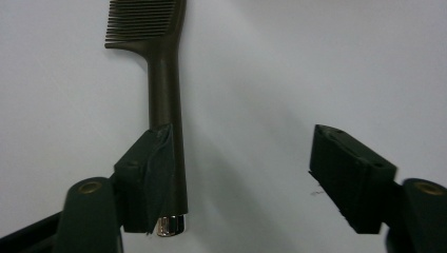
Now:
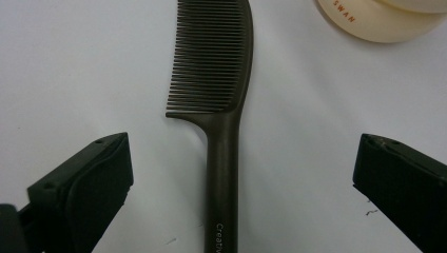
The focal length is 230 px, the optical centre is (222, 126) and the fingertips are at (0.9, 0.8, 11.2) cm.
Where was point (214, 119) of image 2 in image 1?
[152, 43]
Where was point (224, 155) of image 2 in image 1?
[162, 71]
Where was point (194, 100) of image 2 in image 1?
[132, 29]
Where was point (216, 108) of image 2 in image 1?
[154, 32]
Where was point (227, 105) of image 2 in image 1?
[164, 30]
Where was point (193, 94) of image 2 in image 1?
[130, 23]
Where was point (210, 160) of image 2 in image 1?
[150, 80]
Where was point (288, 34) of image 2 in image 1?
out of view
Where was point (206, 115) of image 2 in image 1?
[143, 41]
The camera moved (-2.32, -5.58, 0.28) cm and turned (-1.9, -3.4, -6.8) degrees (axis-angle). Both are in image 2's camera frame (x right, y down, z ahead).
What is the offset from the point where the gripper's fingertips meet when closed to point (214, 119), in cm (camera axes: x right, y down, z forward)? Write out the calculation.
Match in image 1: (152, 43)
Lens distortion: small
With the camera's turn undone = (152, 43) rotated by (1.9, 3.4, 6.8) degrees = (176, 29)
Shift in y = 29 - 119 = -90 px
Pixels from centre = 29 - 126 = -97 px
Depth = (focal length * move down - pixels from centre * move ahead) / shift = (230 * (-5.58) - (-97) * 0.28) / (-90) = (-1283.4 - (-27.16)) / (-90) = -1256.24 / (-90) = 14.0 cm
Right of the camera = (x - centre x) * depth / focal length = (214 - 222) * 14.0 / 230 = -0.5 cm
Down from the camera = (y - centre y) * depth / focal length = (119 - 126) * 14.0 / 230 = -0.4 cm
Offset = (right, down, depth) - fingertips = (-0.5, -0.4, 14.0) - (0.9, 0.8, 11.2) = (-1.4, -1.2, 2.8) cm
Would the fingertips close on that exact spot? no
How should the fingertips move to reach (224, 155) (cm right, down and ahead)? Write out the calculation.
Match in image 1: (162, 71)
Lens distortion: small
With the camera's turn undone = (162, 71) rotated by (1.9, 3.4, 6.8) degrees = (183, 58)
Shift in y = 58 - 155 = -97 px
Pixels from centre = 58 - 126 = -68 px
Depth = (focal length * move down - pixels from centre * move ahead) / shift = (230 * (-5.58) - (-68) * 0.28) / (-97) = (-1283.4 - (-19.04)) / (-97) = -1264.36 / (-97) = 13.0 cm
Right of the camera = (x - centre x) * depth / focal length = (224 - 222) * 13.0 / 230 = 0.1 cm
Down from the camera = (y - centre y) * depth / focal length = (155 - 126) * 13.0 / 230 = 1.6 cm
Offset = (right, down, depth) - fingertips = (0.1, 1.6, 13.0) - (0.9, 0.8, 11.2) = (-0.8, 0.8, 1.8) cm
Would the fingertips close on that exact spot? maybe
